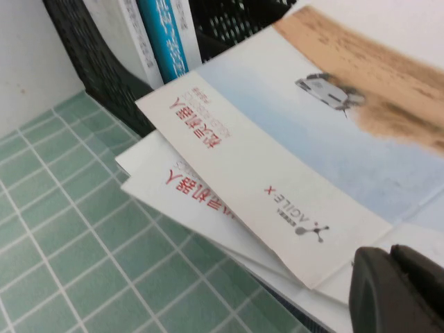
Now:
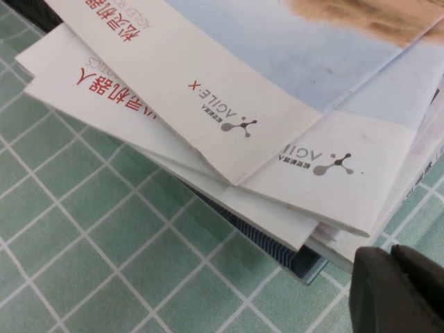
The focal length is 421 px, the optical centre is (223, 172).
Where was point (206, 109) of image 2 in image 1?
[281, 213]
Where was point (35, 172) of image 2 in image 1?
[113, 254]
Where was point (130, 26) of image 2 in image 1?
[213, 135]
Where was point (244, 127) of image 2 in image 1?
[317, 233]
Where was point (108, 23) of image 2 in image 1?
[194, 131]
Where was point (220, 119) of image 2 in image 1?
[294, 223]
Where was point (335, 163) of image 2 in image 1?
hidden
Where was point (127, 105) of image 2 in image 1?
[208, 204]
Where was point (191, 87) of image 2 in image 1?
[267, 191]
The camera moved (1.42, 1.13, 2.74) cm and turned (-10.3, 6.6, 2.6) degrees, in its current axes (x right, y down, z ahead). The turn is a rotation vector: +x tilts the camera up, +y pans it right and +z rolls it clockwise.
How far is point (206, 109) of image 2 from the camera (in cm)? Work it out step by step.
Same point in image 1: (281, 213)
Lens distortion: small
Without the rotation = (281, 213) rotated by (10.3, -6.6, -2.6) degrees = (232, 135)
Disparity in x = 232 - 206 = 26 px
Pixels from centre = 232 - 223 = 9 px
Depth = (focal length * move right - pixels from centre * move ahead) / disparity = (421 * 1.42 - 9 * 2.74) / 26 = (597.82 - 24.66) / 26 = 573.16 / 26 = 22.0 cm
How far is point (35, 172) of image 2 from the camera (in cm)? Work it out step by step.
Same point in image 1: (113, 254)
Lens distortion: small
Without the rotation = (113, 254) rotated by (10.3, -6.6, -2.6) degrees = (64, 185)
Disparity in x = 64 - 35 = 29 px
Pixels from centre = 64 - 223 = -159 px
Depth = (focal length * move right - pixels from centre * move ahead) / disparity = (421 * 1.42 - (-159) * 2.74) / 29 = (597.82 - (-435.66)) / 29 = 1033.48 / 29 = 35.6 cm
